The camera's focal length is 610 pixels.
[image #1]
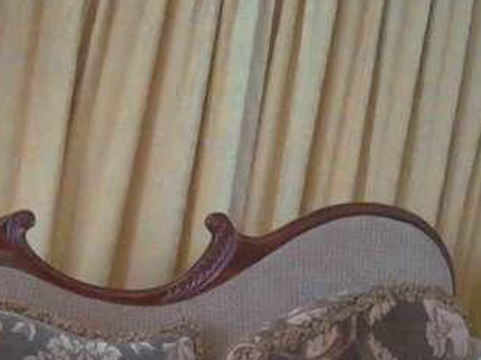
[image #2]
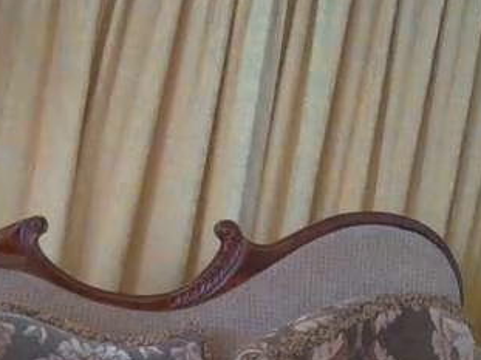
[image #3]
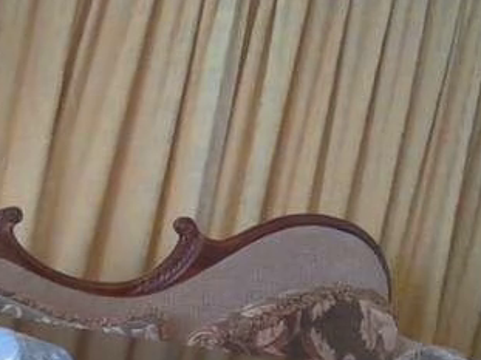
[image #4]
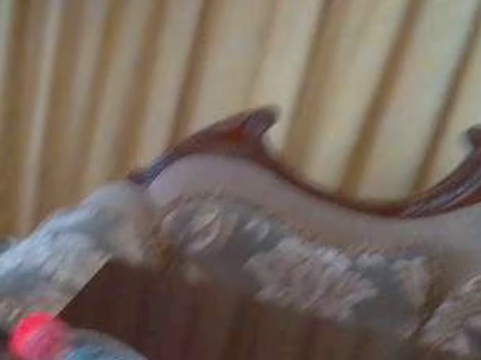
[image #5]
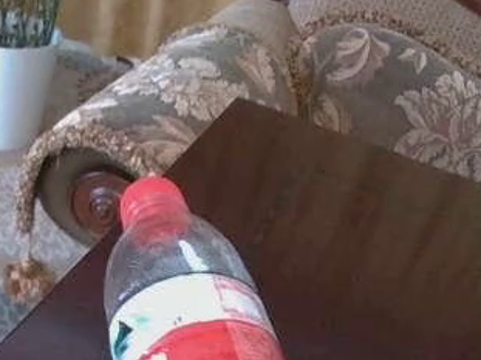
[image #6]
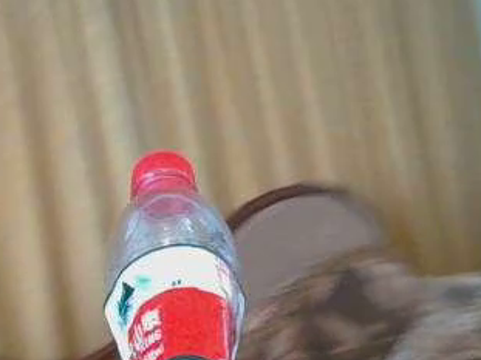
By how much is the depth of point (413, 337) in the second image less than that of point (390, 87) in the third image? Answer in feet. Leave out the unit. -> 4.1
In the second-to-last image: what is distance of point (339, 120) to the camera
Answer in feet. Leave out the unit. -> 4.5
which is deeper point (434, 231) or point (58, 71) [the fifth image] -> point (58, 71)
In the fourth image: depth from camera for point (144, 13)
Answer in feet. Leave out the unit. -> 7.3
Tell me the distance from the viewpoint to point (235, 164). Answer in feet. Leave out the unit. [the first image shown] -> 7.6
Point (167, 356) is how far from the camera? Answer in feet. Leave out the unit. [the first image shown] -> 4.9
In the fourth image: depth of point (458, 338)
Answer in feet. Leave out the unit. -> 4.9
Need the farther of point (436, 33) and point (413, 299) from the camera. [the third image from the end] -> point (436, 33)
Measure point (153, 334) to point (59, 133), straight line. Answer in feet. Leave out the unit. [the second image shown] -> 3.0
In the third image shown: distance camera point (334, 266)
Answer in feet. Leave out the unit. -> 7.0
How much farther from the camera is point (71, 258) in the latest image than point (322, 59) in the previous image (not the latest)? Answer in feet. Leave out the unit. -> 1.8
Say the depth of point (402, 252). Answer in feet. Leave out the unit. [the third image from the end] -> 5.2
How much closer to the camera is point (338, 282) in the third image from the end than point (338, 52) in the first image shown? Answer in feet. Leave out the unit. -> 3.3
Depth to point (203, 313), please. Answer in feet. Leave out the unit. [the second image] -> 5.8
